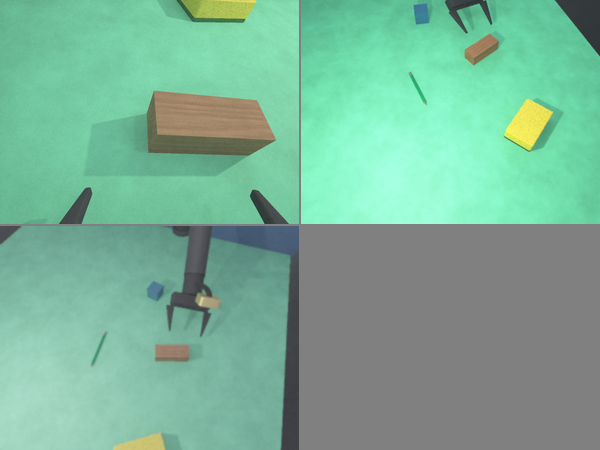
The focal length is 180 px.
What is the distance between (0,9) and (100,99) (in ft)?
0.61

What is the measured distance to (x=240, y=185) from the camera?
154 millimetres

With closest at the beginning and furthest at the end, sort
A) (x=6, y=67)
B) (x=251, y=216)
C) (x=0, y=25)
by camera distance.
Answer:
(x=251, y=216) → (x=6, y=67) → (x=0, y=25)

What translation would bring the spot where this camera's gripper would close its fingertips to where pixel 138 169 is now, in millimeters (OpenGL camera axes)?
(-22, 3, -35)

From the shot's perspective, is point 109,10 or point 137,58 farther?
point 109,10

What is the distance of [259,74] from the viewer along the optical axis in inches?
9.87

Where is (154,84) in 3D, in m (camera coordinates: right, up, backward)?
(0.006, 0.031, -0.202)

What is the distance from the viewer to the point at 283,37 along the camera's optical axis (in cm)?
33.2

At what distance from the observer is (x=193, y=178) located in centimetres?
14.9

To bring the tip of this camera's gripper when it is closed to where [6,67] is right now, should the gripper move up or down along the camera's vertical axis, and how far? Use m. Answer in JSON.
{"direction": "up", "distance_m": 0.093}

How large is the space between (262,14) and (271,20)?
2.5 cm

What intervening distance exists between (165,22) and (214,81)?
0.437ft

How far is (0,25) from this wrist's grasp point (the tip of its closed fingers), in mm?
258

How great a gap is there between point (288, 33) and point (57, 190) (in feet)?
1.49

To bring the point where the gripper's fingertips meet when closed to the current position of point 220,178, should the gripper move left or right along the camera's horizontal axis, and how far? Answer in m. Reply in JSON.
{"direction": "right", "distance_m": 0.048}

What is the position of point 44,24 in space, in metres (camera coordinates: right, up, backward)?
(-0.132, 0.109, -0.223)

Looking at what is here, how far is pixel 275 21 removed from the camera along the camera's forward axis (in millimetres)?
369

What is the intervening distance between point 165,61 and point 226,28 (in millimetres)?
163

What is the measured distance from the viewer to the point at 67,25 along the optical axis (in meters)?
0.23

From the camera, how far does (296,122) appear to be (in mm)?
210

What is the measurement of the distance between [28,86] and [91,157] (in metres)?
0.10

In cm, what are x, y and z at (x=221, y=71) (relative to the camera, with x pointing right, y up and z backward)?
(9.6, 5.4, -23.8)

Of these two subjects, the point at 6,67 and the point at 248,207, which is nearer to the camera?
the point at 248,207

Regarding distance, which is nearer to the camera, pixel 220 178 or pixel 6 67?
pixel 220 178

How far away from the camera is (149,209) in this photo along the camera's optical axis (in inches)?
5.10

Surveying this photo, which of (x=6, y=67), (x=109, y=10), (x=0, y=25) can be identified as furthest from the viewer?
(x=109, y=10)

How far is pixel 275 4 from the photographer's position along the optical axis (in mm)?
429
